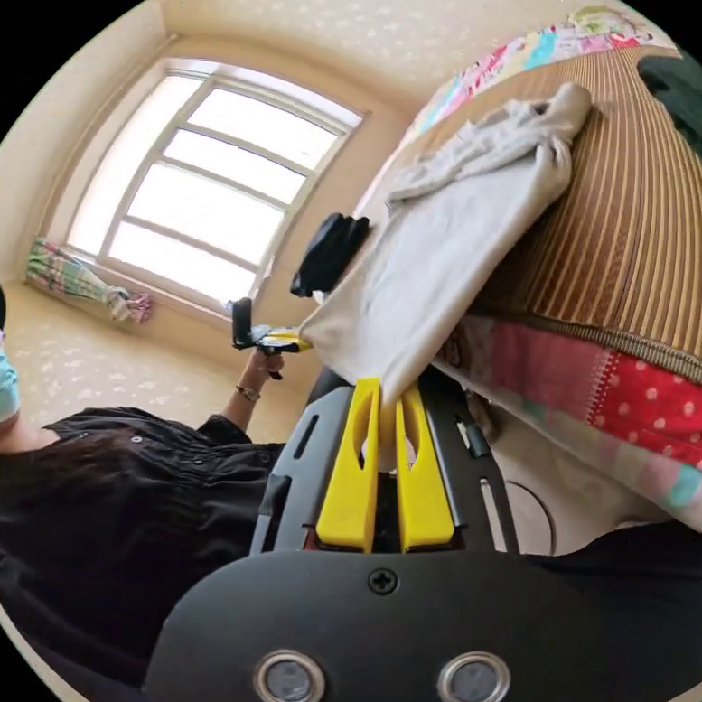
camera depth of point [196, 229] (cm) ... 170
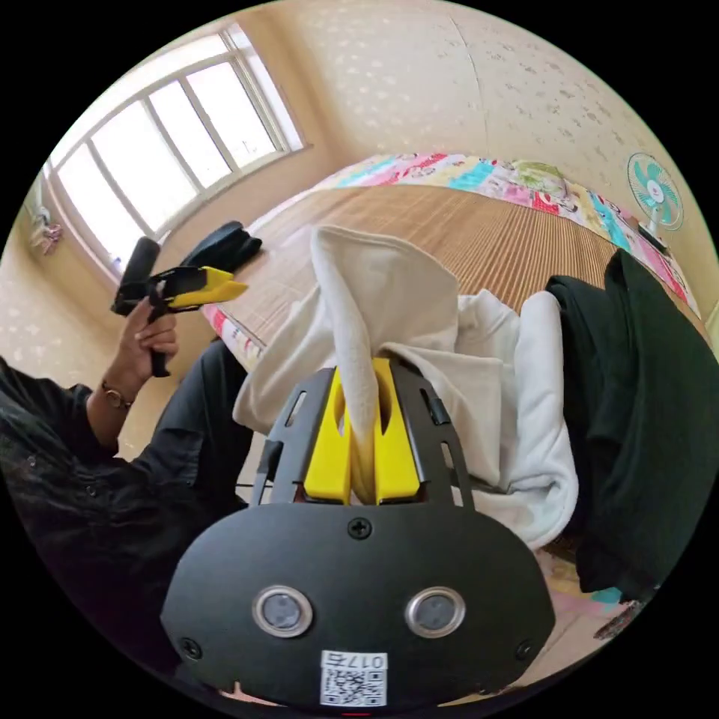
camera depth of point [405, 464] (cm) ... 7
